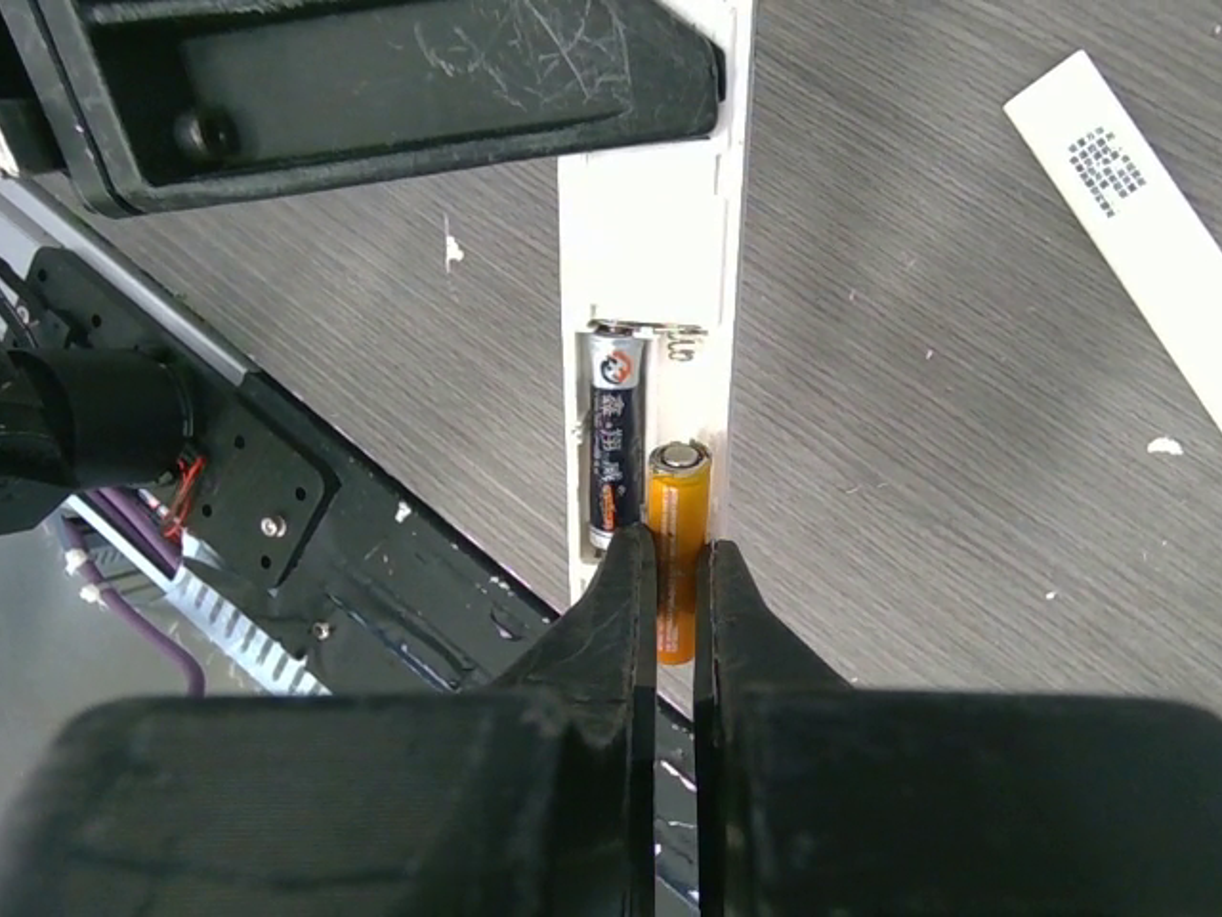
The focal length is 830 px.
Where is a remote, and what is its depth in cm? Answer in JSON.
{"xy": [646, 230], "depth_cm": 13.0}
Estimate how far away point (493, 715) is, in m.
0.034
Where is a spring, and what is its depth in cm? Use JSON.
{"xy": [684, 344], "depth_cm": 13.7}
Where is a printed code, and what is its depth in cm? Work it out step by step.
Position in the image: (1106, 172)
Endpoints: (1084, 136), (1125, 198)
Size in pixels = sqrt((1125 - 1084)**2 + (198 - 136)**2) = 74 px
Real size ~ 2.4 cm
Depth = focal length * real size / size in pixels = 830 * 2.4 / 74 = 26.9 cm
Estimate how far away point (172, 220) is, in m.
0.385
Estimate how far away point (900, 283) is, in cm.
29.2
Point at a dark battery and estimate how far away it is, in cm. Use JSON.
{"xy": [611, 449], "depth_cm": 14.4}
